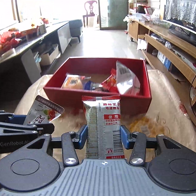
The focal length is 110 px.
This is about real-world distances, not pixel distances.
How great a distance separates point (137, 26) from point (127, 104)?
130.0 cm

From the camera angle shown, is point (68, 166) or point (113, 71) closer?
point (68, 166)

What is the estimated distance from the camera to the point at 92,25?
2.74 m

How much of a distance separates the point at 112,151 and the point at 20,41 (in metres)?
0.93

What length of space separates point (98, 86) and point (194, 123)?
0.51 m

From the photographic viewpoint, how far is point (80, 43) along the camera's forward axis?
5.277 ft

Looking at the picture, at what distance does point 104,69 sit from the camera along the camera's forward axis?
1.311 feet

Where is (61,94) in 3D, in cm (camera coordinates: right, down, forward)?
(-9.7, -0.9, 28.5)

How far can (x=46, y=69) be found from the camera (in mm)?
807

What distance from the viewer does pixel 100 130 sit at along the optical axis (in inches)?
5.27

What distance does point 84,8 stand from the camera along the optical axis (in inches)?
105.71

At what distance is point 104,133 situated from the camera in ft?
0.43

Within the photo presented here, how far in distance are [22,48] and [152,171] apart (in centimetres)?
69.6

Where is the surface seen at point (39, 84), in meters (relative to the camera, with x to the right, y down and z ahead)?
(-0.241, -0.055, 0.415)

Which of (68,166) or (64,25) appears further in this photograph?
(64,25)

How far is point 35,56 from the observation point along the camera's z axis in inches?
25.14

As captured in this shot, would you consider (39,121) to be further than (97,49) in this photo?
No

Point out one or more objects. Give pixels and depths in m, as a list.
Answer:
- long wooden TV bench (187, 46): 0.389 m
- silver-and-red spicy strip packet (103, 125): 0.137 m
